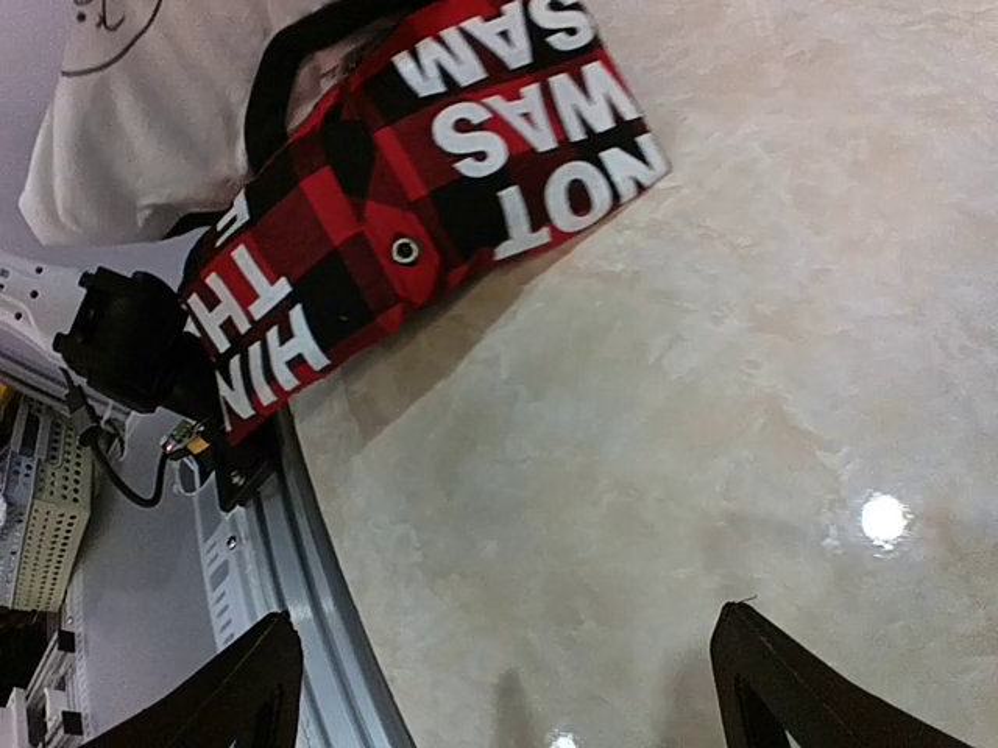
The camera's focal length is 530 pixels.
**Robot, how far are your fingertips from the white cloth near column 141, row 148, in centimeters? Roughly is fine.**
28

